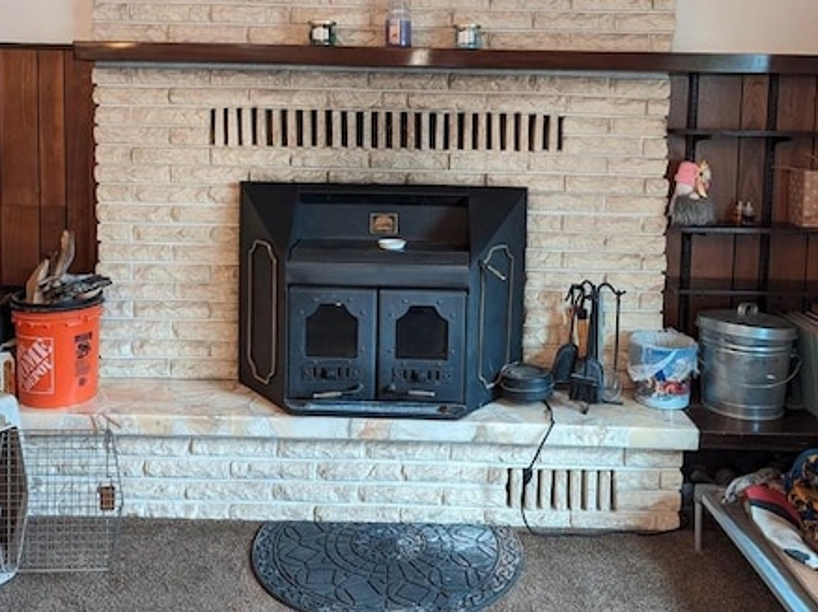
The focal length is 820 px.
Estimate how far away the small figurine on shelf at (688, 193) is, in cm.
300.2
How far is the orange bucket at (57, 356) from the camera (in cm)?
275.2
